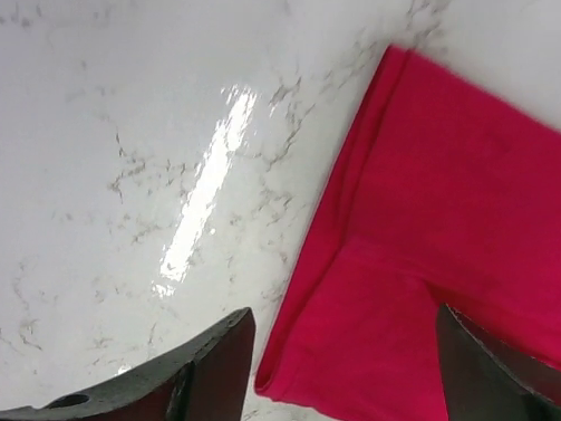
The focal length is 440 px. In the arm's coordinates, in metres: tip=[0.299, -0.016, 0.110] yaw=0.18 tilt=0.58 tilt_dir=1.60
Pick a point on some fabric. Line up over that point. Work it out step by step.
Fabric: at (458, 203)
Where the gripper would land: (328, 243)
Offset right in the picture ~ 0.074 m
Offset up in the picture ~ 0.020 m
Picture right, in the arm's axes = (cos(yaw), sin(yaw)) = (cos(0.18), sin(0.18)) = (0.984, 0.179)
Picture up, in the arm's axes = (-sin(yaw), cos(yaw)) = (-0.179, 0.984)
Move = offset right * picture right + offset up * picture up = 0.074 * (0.984, 0.179) + 0.020 * (-0.179, 0.984) = (0.069, 0.033) m
Goal = tip + move = (0.299, -0.016) + (0.069, 0.033) = (0.368, 0.017) m
Distance to move = sqrt(0.069**2 + 0.033**2) = 0.076 m
Lined up to begin with (within 0.02 m)? 0.076 >= 0.02, so no
